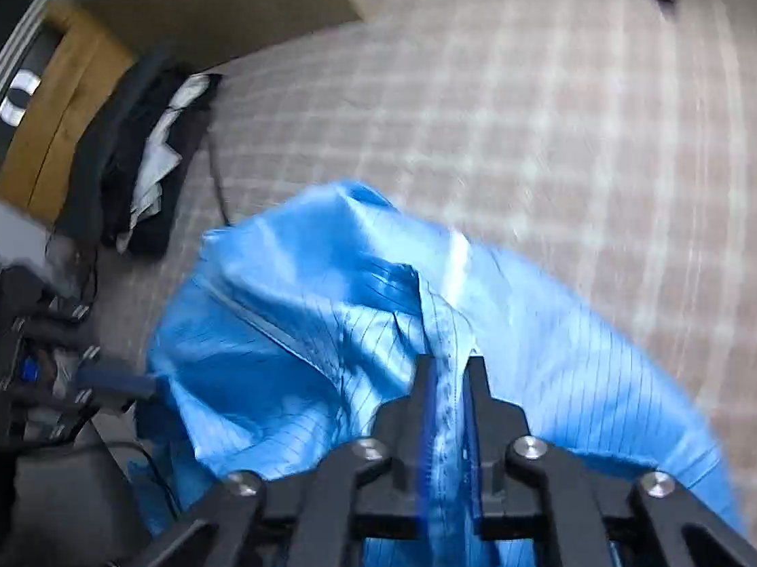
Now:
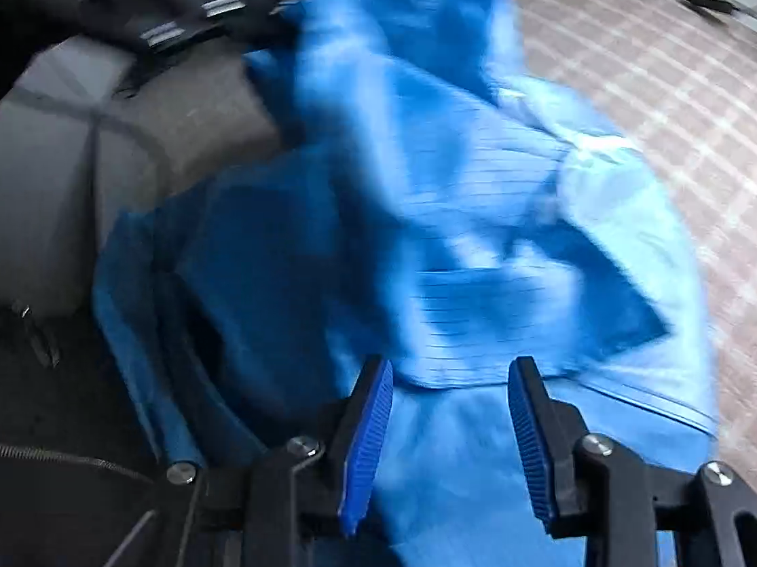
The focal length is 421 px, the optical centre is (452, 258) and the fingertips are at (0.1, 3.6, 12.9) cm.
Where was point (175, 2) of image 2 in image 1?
[56, 405]
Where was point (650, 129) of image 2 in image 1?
[481, 137]
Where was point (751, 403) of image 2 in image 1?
[715, 357]
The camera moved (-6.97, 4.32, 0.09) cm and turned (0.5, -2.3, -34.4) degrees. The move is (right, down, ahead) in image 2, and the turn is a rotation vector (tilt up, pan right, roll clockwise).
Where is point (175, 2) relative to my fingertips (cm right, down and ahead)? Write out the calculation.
In image 1: (56, 405)
Lens distortion: too large to triangulate
Depth ≈ 12.2 cm
Right of the camera ≈ -11.6 cm
Down from the camera ≈ -10.8 cm
From the fingertips = (right, down, depth) − fingertips = (-11.6, -10.8, 12.2) − (0.1, 3.6, 12.9) = (-11.7, -14.4, -0.7) cm
Between the fingers? no
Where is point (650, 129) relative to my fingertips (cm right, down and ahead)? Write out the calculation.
In image 1: (481, 137)
Lens distortion: too large to triangulate
Depth ≈ 26.6 cm
Right of the camera ≈ 14.1 cm
Down from the camera ≈ -9.2 cm
From the fingertips = (right, down, depth) − fingertips = (14.1, -9.2, 26.6) − (0.1, 3.6, 12.9) = (14.0, -12.8, 13.7) cm
Between the fingers? no
